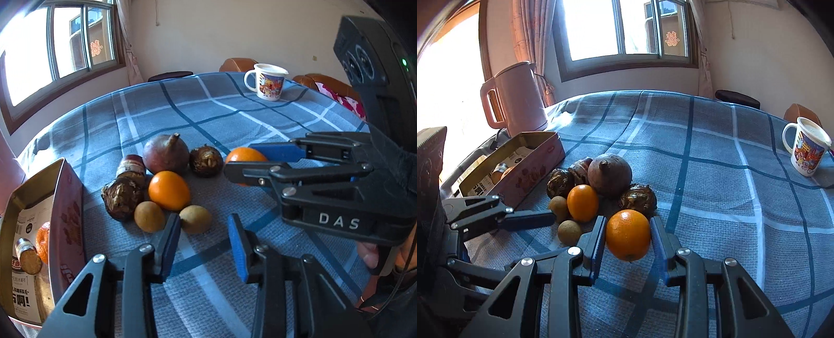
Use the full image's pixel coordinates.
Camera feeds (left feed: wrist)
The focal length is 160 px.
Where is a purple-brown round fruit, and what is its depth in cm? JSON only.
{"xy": [166, 156], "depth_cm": 15.0}
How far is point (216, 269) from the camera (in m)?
0.11
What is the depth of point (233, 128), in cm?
25.9
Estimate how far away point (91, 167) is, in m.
0.20
